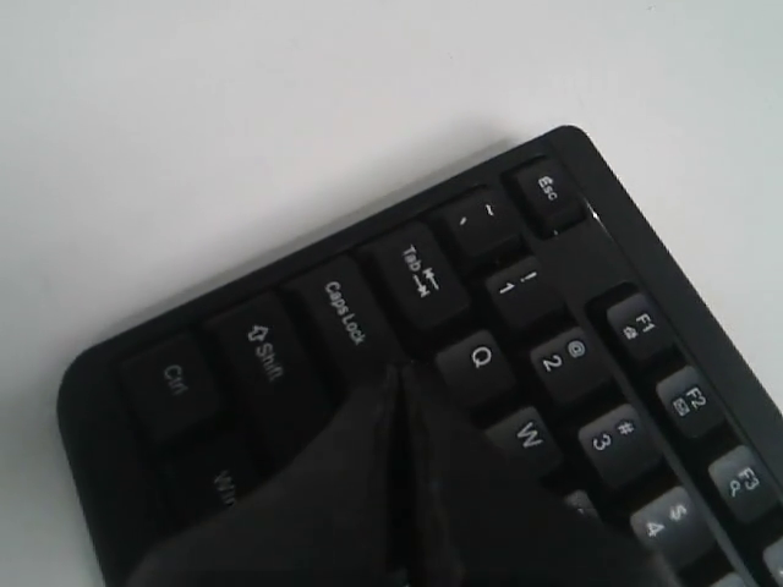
Viewed through the wrist-mounted camera, the keyboard at x=520, y=278 is displaced vertically from the gripper's boresight by 2.3 centimetres up.
The approach depth from the fingertips to the keyboard at x=520, y=278 is about 2.8 centimetres.
The keyboard at x=520, y=278 lies to the gripper's right.
